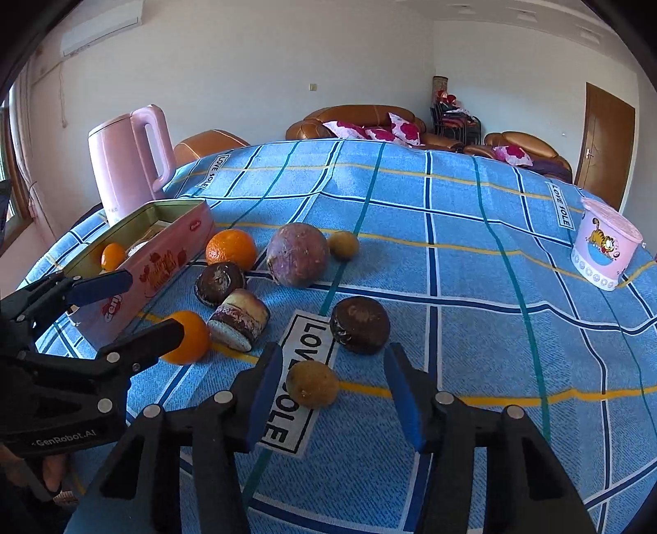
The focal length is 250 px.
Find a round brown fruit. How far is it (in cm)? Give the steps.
Pixel: (297, 251)
Endpoints: (294, 286), (301, 222)
Size in pixels = √((301 - 294)² + (286 - 222)²) = 64 px
Actual size ≈ 4.6 cm
Distance = focal length × actual size / size in pixels = 250 × 4.6 / 64 = 18.0 cm
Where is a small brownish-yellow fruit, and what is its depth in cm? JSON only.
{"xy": [313, 386], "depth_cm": 11.6}
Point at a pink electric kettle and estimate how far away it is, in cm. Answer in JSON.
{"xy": [128, 182], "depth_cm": 31.9}
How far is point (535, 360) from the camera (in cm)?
12.3
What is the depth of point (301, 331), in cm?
16.4
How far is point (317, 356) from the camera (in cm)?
15.0
